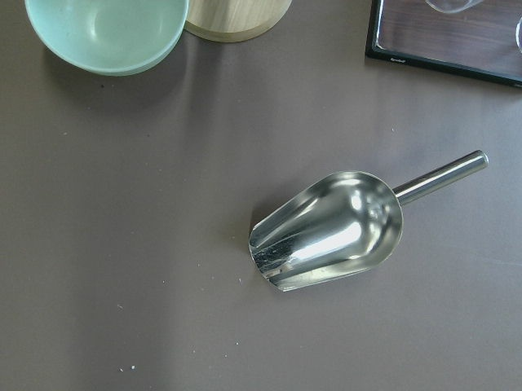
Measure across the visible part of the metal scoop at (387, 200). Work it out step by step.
Real size ≈ 23.5 cm
Edges: (260, 272), (474, 151)
Apparent size = √((474 - 260)² + (272 - 151)²) = 246 px
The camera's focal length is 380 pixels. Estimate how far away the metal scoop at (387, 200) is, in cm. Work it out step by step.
Depth = focal length × real size / apparent size = 380 × 23.5 / 246 = 36.3 cm
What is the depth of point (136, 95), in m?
0.372
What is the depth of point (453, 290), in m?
0.404
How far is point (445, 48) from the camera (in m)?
0.403
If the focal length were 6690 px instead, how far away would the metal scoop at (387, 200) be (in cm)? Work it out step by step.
Depth = focal length × real size / apparent size = 6690 × 23.5 / 246 = 639.1 cm
